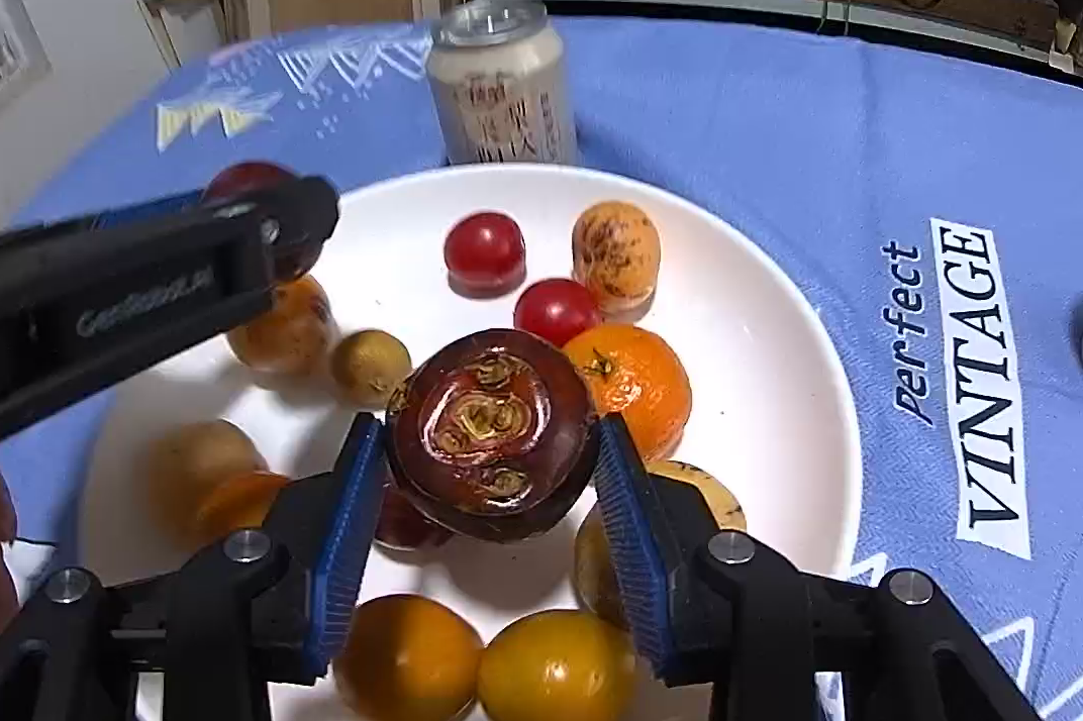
**Question:** Is the width of the red fruit at 485,254 above 2 inches? (yes/no)
**Answer:** No

**Question:** What gripper opening do I need for the drink can?
**Answer:** About 2.3 inches

**Question:** Find the depth of the dark fruit at 490,432.
**Answer:** About 4.2 inches

**Question:** I'm about to grab the dark fruit at 490,432. How wide is it?
**Answer:** About 1.5 inches

**Question:** What depth does the camera see the drink can at?
**Answer:** About 9.9 inches

